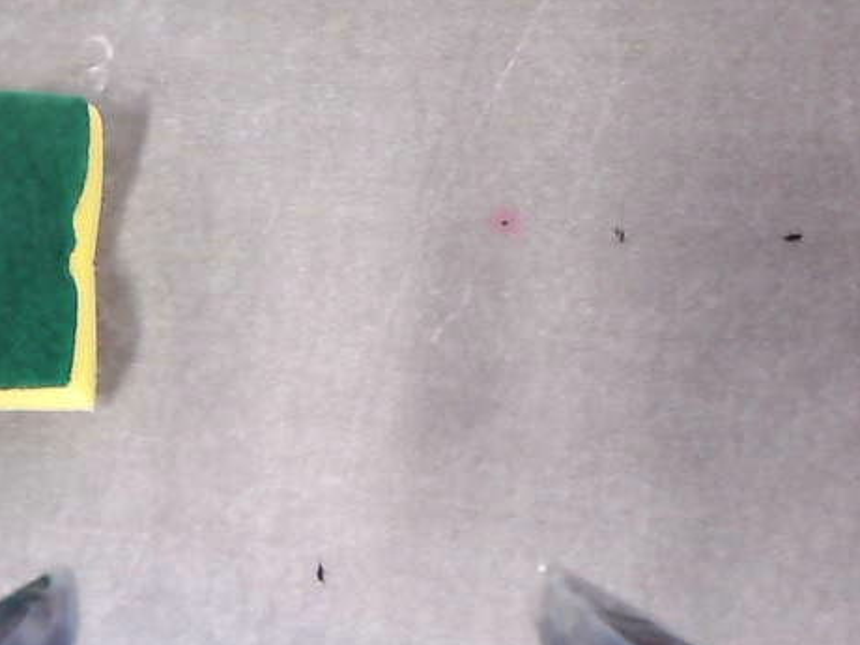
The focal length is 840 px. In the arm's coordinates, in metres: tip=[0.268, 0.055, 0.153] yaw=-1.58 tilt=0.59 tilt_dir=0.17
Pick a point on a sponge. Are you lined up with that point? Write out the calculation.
Sponge: pixel (2, 167)
Where the gripper would land: (358, 597)
Gap right in the picture ~ -0.116 m
Gap up in the picture ~ 0.139 m
Picture right, in the arm's axes = (cos(yaw), sin(yaw)) = (cos(-1.58), sin(-1.58)) = (-0.009, -1.000)
Picture up, in the arm's axes = (-sin(yaw), cos(yaw)) = (1.000, -0.009)
Move = gap right * picture right + gap up * picture up = -0.116 * (-0.009, -1.000) + 0.139 * (1.000, -0.009) = (0.140, 0.115) m
Target = tip + move = (0.268, 0.055) + (0.140, 0.115) = (0.408, 0.170) m
Length of the move = sqrt(0.140**2 + 0.115**2) = 0.181 m
Lined up (within 0.02 m)? 0.181 >= 0.02, so no
